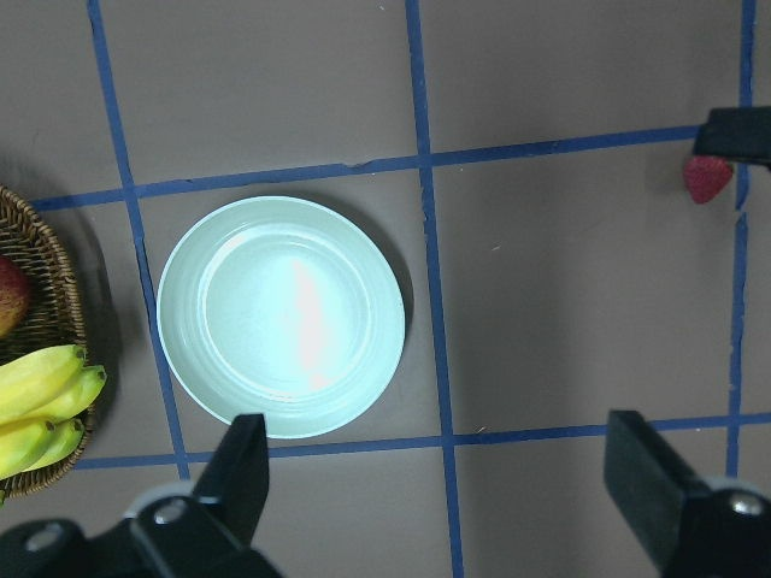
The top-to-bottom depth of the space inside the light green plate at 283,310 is 2 cm.
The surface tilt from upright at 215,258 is 72°.
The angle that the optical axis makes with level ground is 77°.
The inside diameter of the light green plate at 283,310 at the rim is 19 cm.
